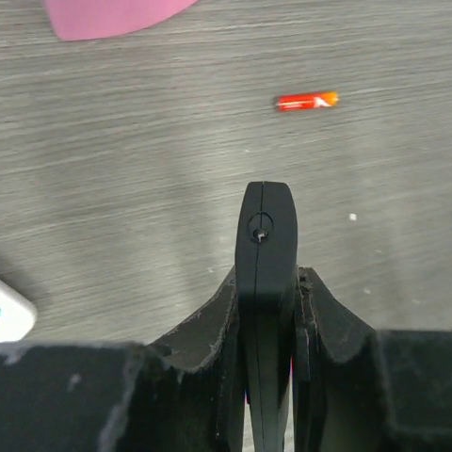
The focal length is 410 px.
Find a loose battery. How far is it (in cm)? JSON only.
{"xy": [307, 101], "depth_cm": 27.7}
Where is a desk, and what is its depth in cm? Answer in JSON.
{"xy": [120, 169], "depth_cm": 25.4}
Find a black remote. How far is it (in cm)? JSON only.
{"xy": [266, 235], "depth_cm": 9.3}
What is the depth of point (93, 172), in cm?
24.9
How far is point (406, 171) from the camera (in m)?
0.323
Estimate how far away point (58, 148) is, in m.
0.241
